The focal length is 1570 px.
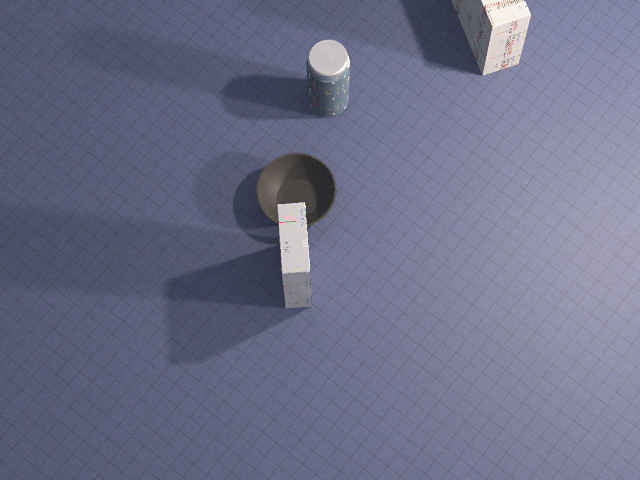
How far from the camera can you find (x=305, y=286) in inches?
86.29

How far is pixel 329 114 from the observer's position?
93.32 inches

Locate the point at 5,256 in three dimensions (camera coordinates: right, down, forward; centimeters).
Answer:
(-46.6, 2.4, 232.0)

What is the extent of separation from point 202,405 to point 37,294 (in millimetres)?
298

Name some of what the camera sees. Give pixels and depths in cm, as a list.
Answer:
- bowl (297,186): 234.5 cm
- box (294,255): 213.5 cm

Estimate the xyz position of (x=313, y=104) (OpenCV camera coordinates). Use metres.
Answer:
(-0.010, -0.204, 2.358)

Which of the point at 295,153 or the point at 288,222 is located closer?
the point at 288,222

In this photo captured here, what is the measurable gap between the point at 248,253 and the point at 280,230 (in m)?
0.181

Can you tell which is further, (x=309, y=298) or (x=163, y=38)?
(x=163, y=38)

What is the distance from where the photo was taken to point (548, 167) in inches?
92.70

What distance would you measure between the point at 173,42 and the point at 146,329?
461 mm

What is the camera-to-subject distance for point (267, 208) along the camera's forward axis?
2.314 m

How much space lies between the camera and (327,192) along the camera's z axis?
7.633ft

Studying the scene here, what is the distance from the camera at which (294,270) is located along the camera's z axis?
6.982ft

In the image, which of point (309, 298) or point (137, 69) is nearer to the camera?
point (309, 298)

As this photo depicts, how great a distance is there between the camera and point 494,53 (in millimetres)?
2338

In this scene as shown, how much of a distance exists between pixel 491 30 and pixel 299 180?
1.185ft

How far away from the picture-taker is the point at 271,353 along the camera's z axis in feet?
7.441
